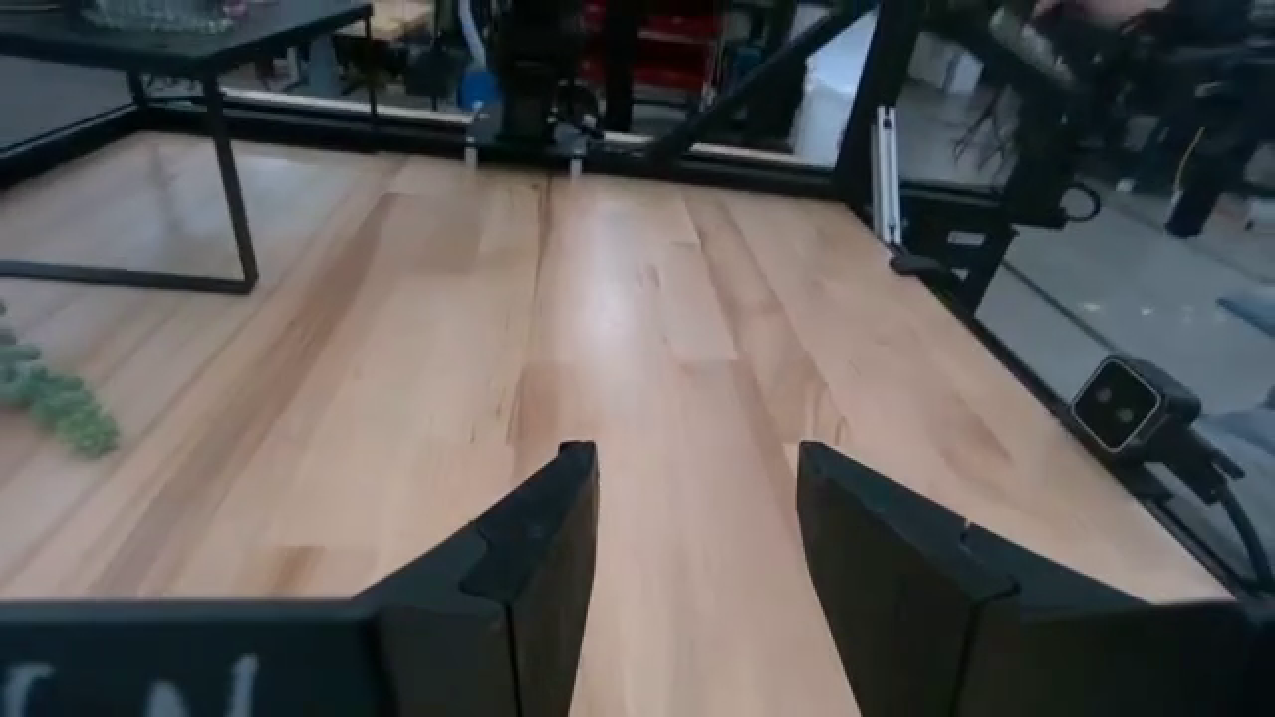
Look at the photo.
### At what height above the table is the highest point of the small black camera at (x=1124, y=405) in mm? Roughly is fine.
~55 millimetres

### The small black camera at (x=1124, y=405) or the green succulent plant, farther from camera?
the small black camera

